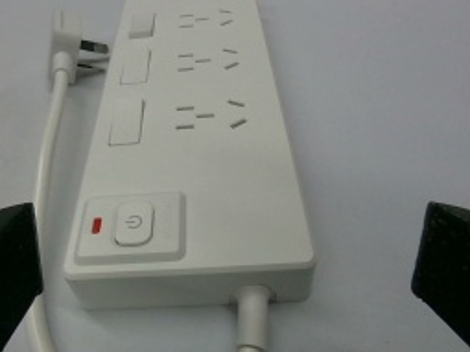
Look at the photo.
In a horizontally flipped copy of this photo, which side would the plug be on compared with the power strip, right or left?
=> right
Which of the image's two halves, right or left, should you print if you want the red indicator out of the print?
=> right
Is the red indicator neither right of the centre nor in the exact middle of the photo?
=> yes
If this camera image were flipped horizontally once, which side of the plug would the power strip be on: left or right?
=> left
In the OpenGL convention, where the camera looks down the negative z axis, which object has the more negative z value, the plug or the red indicator?
=> the plug
Cropping away the half of the image without the power button near column 133, row 223, which half would be kept, left or right?
=> left
